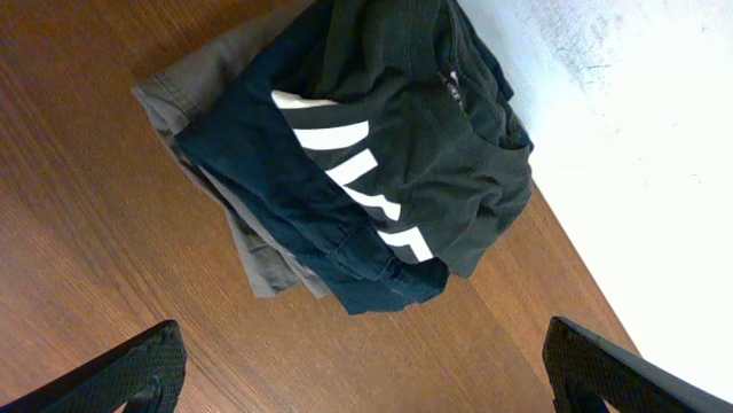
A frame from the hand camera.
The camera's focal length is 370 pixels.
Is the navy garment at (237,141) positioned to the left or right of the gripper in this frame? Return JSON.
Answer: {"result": "left"}
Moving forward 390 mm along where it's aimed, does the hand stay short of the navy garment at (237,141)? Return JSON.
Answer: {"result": false}
